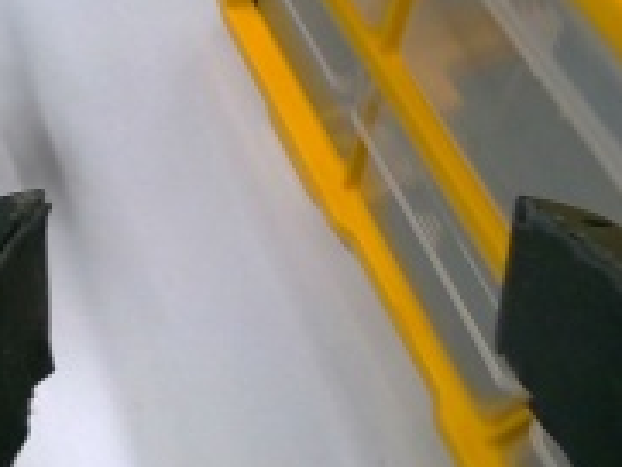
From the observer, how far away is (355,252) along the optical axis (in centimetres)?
35.0

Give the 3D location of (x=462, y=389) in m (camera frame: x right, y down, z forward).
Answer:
(0.059, 0.062, 0.315)

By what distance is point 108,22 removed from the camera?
0.410m

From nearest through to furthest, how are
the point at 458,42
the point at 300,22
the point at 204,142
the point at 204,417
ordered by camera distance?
the point at 458,42
the point at 300,22
the point at 204,417
the point at 204,142

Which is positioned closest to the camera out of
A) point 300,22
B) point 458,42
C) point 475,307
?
point 458,42

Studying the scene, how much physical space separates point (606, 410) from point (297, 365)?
0.255 meters

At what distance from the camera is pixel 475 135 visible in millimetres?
234

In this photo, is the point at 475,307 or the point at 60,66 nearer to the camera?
the point at 475,307

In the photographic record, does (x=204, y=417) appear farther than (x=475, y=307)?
Yes

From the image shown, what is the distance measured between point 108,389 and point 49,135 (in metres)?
0.138

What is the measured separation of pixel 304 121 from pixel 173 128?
0.232 ft

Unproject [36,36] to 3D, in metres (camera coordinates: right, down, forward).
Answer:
(-0.155, -0.112, 0.400)

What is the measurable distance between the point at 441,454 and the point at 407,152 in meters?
0.137

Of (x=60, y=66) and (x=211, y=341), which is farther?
(x=60, y=66)

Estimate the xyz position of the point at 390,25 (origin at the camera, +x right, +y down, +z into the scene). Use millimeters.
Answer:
(26, -70, 252)

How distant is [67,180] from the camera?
36.4 centimetres

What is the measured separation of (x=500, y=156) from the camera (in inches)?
8.93

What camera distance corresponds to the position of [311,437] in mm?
326

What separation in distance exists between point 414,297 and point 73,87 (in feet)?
0.687

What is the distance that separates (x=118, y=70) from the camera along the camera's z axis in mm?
396

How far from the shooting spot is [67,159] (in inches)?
14.53

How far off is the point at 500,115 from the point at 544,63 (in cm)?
4.9

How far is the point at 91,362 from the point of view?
32.7 cm
